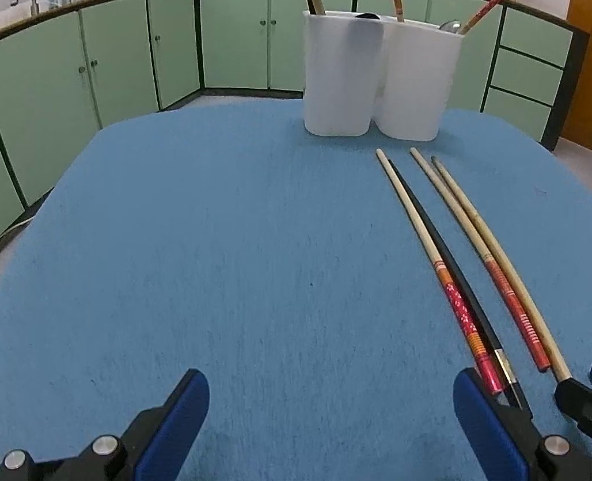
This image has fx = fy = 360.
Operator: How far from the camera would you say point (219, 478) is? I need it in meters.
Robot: About 0.113 m from the camera.
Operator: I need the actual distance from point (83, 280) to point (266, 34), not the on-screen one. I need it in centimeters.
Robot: Roughly 195.8 cm.
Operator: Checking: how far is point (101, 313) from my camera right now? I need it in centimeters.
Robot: I'd estimate 17.8 cm.
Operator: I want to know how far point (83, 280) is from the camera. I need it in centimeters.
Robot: It's about 19.8 cm away.
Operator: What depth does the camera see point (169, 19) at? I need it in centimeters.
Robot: Roughly 157.6 cm.
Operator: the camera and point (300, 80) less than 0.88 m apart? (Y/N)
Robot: N
